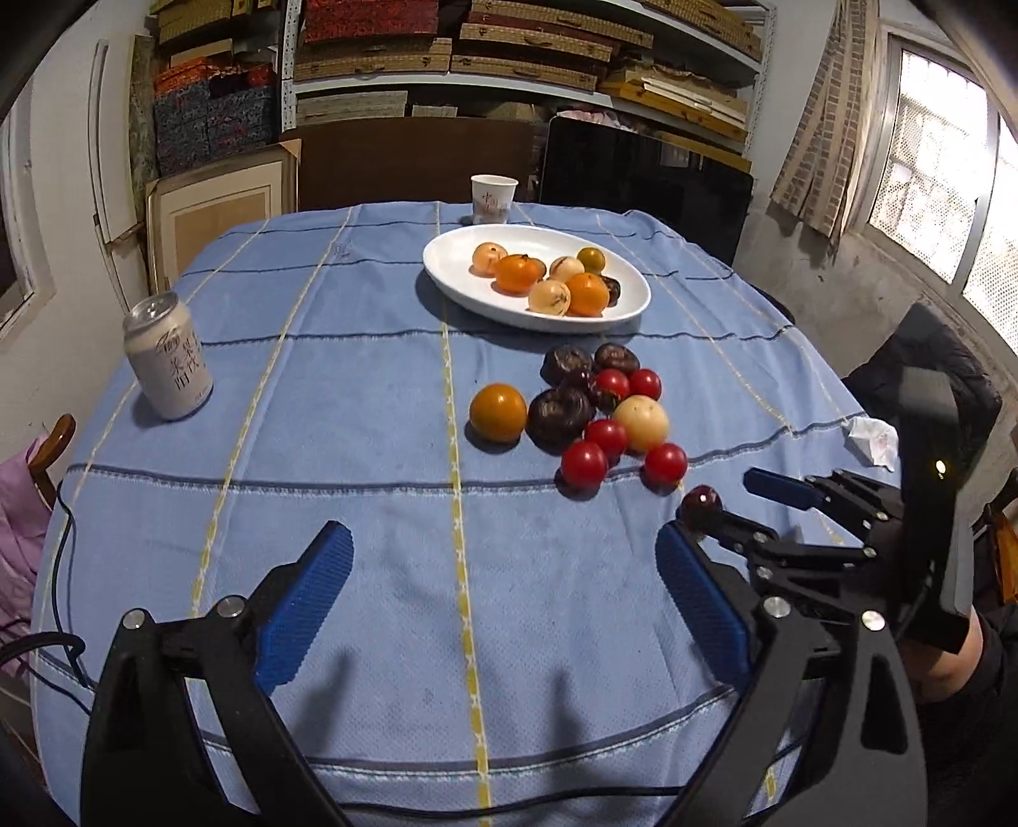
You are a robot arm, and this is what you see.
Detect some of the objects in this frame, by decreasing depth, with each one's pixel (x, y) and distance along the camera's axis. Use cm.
- white paper cup: [492, 195]; 51.4 cm
- white oval plate: [447, 257]; 41.9 cm
- pale yellow round fruit: [564, 268]; 40.8 cm
- pale yellow round fruit: [486, 256]; 40.7 cm
- pale yellow round fruit: [550, 297]; 34.1 cm
- dark brown mushroom: [618, 357]; 32.2 cm
- dark brown mushroom: [558, 362]; 30.4 cm
- red cherry tomato: [643, 382]; 29.8 cm
- red cherry tomato: [613, 382]; 29.2 cm
- pale yellow round fruit: [646, 423]; 25.9 cm
- dark brown mushroom: [557, 417]; 25.8 cm
- red cherry tomato: [609, 434]; 25.2 cm
- red cherry tomato: [667, 463]; 24.2 cm
- red cherry tomato: [585, 465]; 23.3 cm

